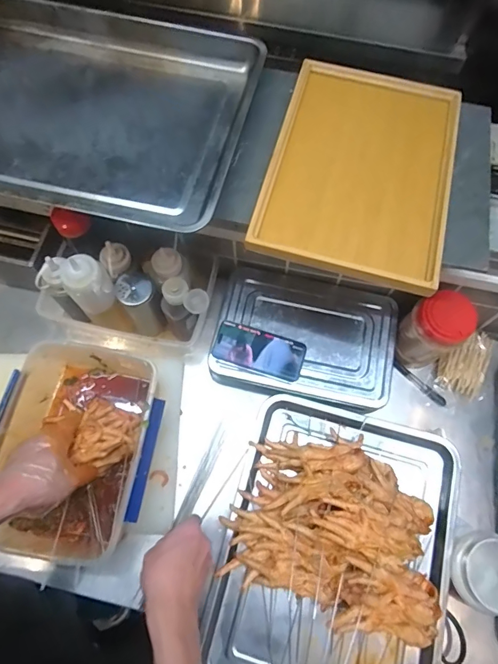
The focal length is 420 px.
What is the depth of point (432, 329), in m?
0.693
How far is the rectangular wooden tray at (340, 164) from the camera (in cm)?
62.0
